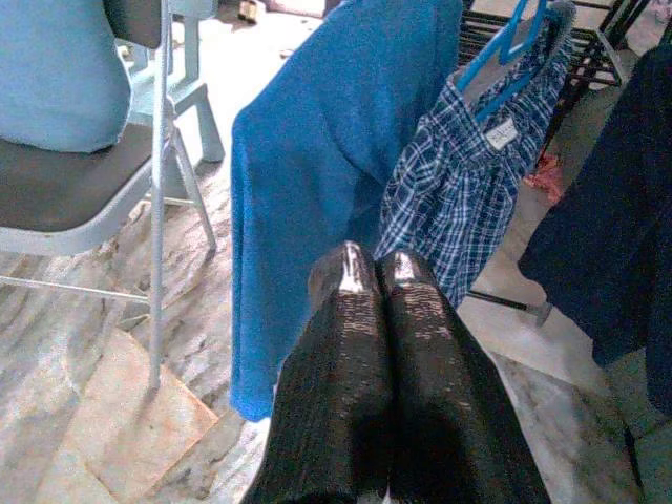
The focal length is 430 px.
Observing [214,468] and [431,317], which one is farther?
[214,468]

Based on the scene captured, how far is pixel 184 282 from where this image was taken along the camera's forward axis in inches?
42.22

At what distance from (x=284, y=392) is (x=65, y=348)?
1.05m

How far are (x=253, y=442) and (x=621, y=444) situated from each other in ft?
2.45

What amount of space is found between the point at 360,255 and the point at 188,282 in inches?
41.67

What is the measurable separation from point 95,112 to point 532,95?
67.3cm

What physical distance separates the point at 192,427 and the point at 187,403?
0.170 feet

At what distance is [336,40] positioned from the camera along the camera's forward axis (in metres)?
0.34

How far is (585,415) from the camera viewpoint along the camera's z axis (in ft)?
3.00

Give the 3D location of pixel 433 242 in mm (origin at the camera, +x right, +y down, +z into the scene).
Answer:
(97, -7, 416)

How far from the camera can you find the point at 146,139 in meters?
0.81

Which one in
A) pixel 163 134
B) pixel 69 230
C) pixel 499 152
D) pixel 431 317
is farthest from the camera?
pixel 163 134

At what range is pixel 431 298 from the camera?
7.3 cm

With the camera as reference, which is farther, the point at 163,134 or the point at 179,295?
the point at 179,295

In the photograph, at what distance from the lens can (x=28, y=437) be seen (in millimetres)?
800

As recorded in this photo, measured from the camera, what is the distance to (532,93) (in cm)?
38.9

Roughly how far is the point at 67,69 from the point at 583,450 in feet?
3.86

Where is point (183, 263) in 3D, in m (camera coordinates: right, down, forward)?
(-0.393, 0.035, 1.120)

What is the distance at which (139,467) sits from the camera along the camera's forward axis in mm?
776

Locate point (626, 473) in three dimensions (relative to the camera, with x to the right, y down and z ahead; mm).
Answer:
(578, 439, 842)

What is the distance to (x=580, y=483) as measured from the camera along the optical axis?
32.39 inches

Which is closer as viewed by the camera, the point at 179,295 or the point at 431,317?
the point at 431,317

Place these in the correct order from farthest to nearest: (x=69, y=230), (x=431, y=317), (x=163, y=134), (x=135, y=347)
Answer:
(x=135, y=347) → (x=163, y=134) → (x=69, y=230) → (x=431, y=317)
